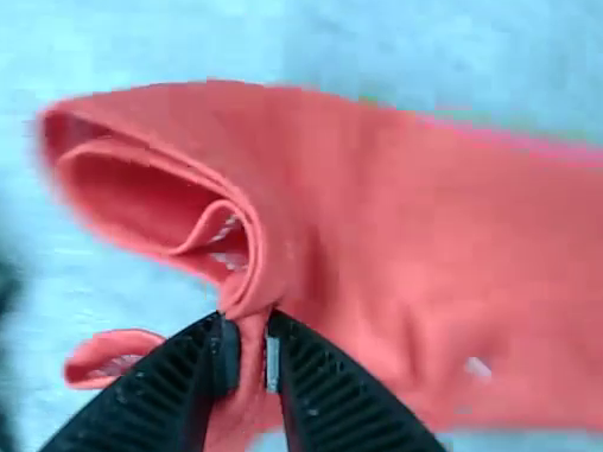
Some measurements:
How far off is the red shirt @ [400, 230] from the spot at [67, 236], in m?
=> 0.136
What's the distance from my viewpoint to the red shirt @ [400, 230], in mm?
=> 198
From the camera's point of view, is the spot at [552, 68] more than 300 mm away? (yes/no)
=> No
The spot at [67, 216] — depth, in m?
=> 0.220
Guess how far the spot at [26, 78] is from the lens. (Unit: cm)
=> 21.3
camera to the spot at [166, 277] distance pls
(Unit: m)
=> 0.226
